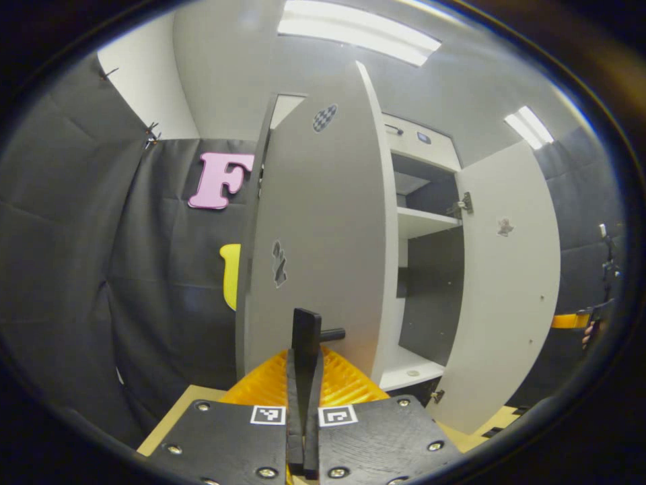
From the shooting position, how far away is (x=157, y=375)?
0.413 m

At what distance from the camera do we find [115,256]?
0.429 meters

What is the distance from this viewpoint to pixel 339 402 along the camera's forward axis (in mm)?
69

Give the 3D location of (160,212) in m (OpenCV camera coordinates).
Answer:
(-0.478, -0.106, 0.501)

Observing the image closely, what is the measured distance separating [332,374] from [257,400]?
0.043 meters

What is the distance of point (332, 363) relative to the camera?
10.8 centimetres

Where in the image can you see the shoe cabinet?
(420,222)

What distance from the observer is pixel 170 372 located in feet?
1.431

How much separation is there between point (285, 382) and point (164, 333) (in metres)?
0.623

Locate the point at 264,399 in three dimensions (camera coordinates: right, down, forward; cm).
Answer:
(-2.4, 8.0, 7.0)

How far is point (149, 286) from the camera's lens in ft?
1.518

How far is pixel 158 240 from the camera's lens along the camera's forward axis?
493 millimetres

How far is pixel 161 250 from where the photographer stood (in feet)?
1.619

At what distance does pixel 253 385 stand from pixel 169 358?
0.655m
